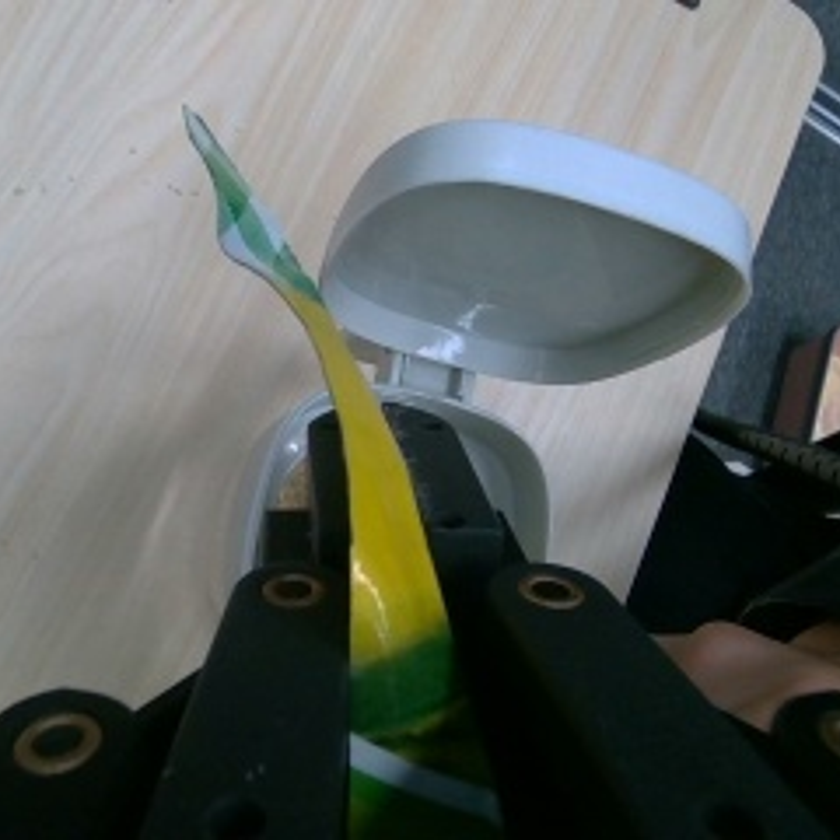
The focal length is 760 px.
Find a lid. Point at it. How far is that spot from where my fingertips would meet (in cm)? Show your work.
Where the fingertips would meet: at (373, 470), depth ~ 11.4 cm
Lid: at (537, 260), depth ~ 14.9 cm
Ahead = object depth - fingertip depth = 14.9 - 11.4 = 3.5 cm
Right of the fingertips ~ 3.5 cm
Down from the fingertips ~ -3.9 cm
Distance = sqrt(ahead**2 + right**2 + down**2) = sqrt(3.5**2 + 3.5**2 + (-3.9)**2) = 6.3 cm
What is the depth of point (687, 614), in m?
0.393
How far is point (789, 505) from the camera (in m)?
0.484
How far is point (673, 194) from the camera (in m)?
0.119
